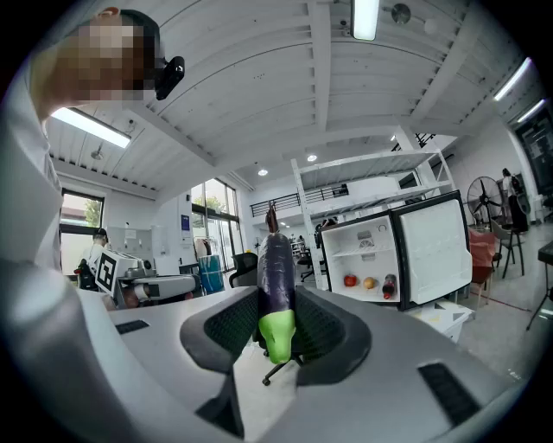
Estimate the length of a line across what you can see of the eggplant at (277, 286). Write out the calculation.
Actual size ≈ 3.2 cm
Edge pixels: (257, 287), (295, 286)
Apparent size = √((295 - 257)² + (287 - 286)²) = 38 px
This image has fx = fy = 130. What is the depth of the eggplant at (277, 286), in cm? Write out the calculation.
Distance from the camera = focal length × actual size / apparent size = 130 × 3.2 / 38 = 10.9 cm
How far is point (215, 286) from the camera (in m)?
2.76
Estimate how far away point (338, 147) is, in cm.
479.1
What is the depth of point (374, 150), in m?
4.39
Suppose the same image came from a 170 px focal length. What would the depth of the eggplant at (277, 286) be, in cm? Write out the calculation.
Distance from the camera = focal length × actual size / apparent size = 170 × 3.2 / 38 = 14.3 cm
